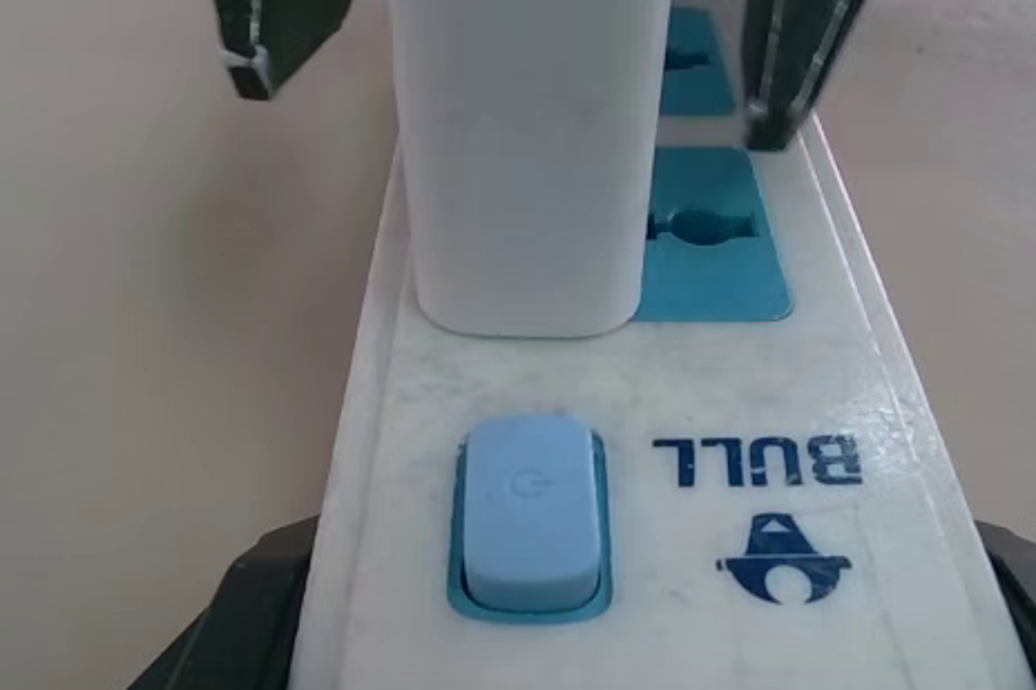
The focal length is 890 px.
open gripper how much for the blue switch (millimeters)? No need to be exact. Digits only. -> 11
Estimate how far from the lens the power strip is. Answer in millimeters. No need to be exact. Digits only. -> 71
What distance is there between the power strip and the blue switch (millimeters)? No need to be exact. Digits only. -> 16
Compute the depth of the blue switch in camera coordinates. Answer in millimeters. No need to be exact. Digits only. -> 73
